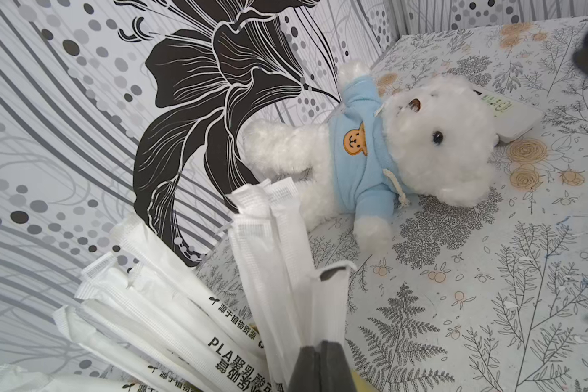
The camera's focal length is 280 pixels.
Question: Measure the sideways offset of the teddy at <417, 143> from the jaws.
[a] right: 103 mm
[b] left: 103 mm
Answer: a

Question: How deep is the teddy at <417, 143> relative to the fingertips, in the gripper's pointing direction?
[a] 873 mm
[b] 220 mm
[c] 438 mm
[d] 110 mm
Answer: b

